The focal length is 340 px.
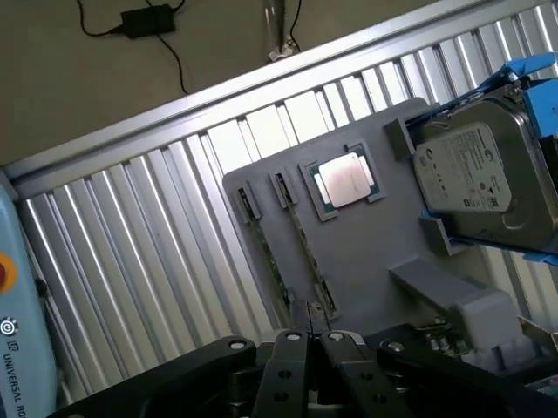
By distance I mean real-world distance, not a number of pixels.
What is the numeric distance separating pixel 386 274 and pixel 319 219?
8.4 centimetres

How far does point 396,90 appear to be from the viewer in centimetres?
33.0

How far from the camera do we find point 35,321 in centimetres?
29.6

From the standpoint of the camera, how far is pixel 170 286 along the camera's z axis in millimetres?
337

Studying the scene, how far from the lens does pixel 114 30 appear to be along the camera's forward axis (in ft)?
3.823

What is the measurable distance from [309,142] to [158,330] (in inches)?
9.31

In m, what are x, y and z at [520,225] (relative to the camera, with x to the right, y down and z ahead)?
(0.148, 0.007, 0.207)

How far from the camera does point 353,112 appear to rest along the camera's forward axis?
0.330 meters

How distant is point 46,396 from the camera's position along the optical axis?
0.301m

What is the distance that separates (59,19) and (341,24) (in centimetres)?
97.5

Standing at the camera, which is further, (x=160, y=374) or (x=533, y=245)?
(x=533, y=245)

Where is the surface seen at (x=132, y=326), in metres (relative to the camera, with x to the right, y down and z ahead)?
(-0.144, 0.113, 0.338)

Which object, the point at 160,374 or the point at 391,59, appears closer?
the point at 160,374

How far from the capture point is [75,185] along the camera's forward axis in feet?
1.092

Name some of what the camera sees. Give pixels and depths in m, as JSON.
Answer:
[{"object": "square CPU chip", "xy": [346, 185], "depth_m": 0.311}, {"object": "silver hard drive", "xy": [484, 174], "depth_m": 0.222}, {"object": "grey holder plate", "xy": [383, 234], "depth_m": 0.327}, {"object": "ram", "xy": [302, 243], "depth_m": 0.326}]

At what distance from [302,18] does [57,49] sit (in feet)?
2.814

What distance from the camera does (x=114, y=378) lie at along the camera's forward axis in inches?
13.34
